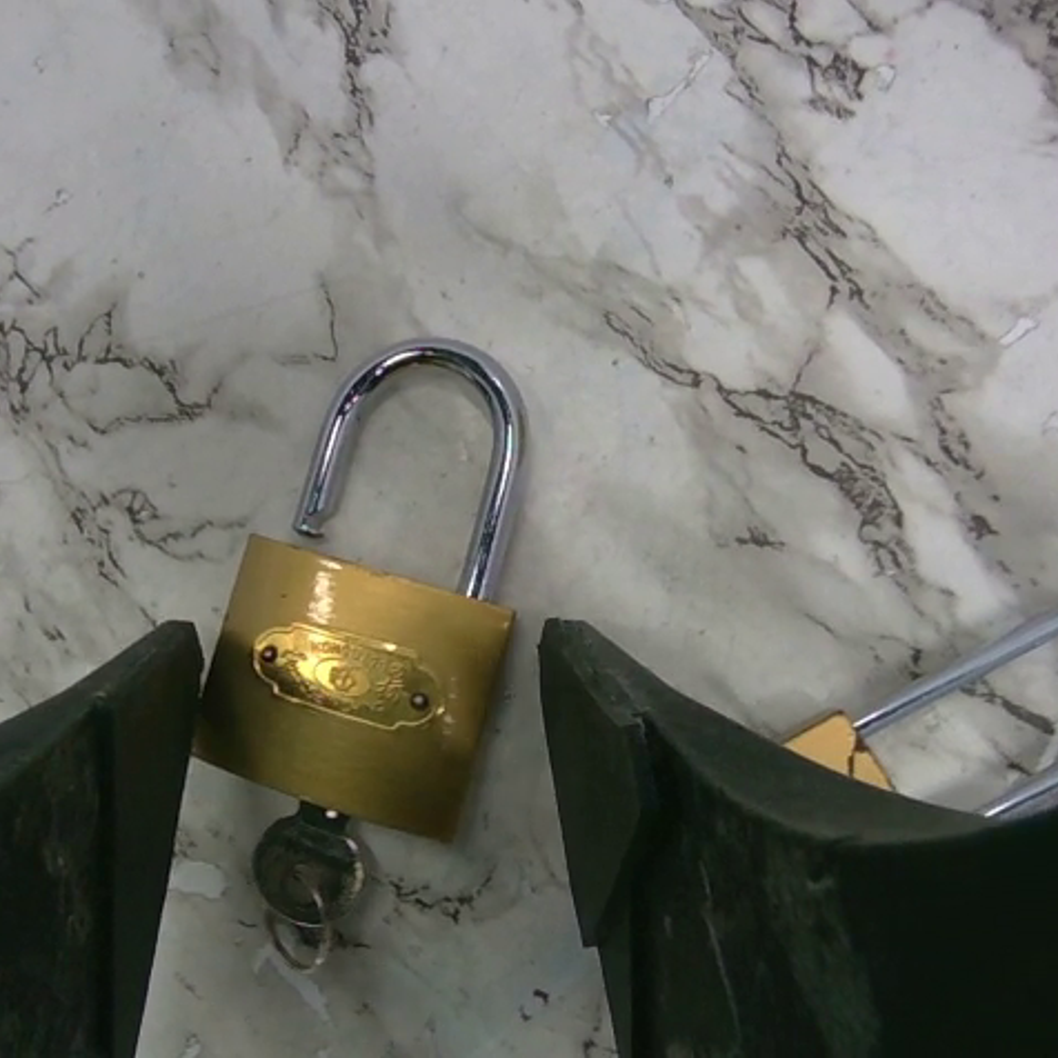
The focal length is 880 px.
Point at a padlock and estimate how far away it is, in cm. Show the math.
Position in the image: (350, 685)
Endpoints: (252, 537), (505, 607)
Size in pixels = √((505 - 252)² + (607 - 537)²) = 263 px
Real size ≈ 4.4 cm
Distance = focal length · real size / size in pixels = 880 · 4.4 / 263 = 14.7 cm
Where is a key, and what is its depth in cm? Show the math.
Position in the image: (310, 874)
Endpoints: (254, 855), (350, 907)
Size in pixels = √((350 - 254)² + (907 - 855)²) = 109 px
Real size ≈ 1.9 cm
Distance = focal length · real size / size in pixels = 880 · 1.9 / 109 = 15.3 cm
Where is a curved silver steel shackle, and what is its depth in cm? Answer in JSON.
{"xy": [454, 356], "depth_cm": 16.0}
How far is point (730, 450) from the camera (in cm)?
15.3
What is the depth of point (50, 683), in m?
0.166
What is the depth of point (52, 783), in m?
0.086
